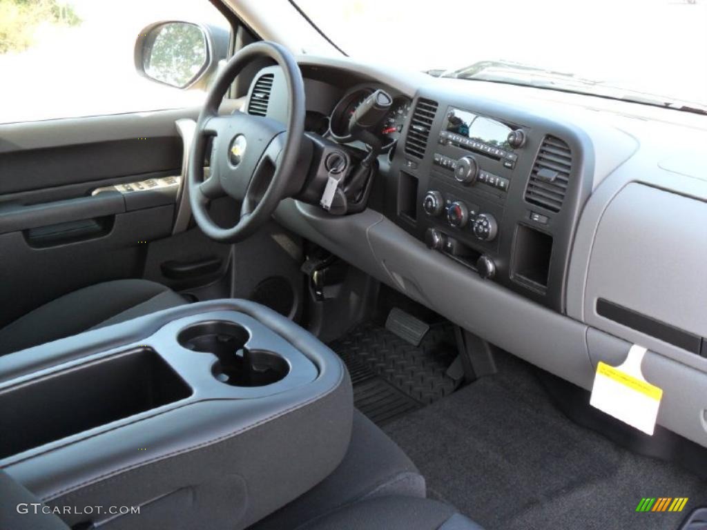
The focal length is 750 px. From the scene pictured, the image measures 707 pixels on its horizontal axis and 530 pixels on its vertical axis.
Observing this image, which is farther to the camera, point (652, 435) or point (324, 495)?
point (652, 435)

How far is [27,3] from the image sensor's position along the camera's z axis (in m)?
2.16

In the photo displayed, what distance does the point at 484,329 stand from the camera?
6.53ft

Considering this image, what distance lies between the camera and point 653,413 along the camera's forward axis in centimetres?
151

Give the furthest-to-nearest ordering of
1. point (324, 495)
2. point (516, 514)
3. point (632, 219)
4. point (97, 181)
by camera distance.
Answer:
point (97, 181), point (516, 514), point (632, 219), point (324, 495)

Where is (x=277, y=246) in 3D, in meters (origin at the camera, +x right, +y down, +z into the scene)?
(-0.27, -0.07, 2.67)

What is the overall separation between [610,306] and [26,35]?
179 centimetres

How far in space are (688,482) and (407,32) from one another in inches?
71.4

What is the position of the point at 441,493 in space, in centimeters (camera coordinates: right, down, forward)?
(24, 62, 205)

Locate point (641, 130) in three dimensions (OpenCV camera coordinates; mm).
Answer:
(634, -295, 1657)

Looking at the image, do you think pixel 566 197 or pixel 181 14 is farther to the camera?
pixel 181 14

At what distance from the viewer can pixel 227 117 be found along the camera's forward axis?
79.1 inches

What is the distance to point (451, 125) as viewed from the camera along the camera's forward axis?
1.86m

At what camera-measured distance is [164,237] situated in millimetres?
2451

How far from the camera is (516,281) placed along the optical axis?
1.75m

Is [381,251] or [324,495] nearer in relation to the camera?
[324,495]

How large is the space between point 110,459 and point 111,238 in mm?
1449

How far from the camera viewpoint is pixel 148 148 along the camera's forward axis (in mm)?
2455

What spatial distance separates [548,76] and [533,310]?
75cm

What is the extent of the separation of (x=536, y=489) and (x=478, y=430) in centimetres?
29

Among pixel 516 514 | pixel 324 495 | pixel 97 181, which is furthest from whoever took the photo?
pixel 97 181

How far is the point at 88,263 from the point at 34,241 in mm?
174

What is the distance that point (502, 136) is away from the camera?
173cm
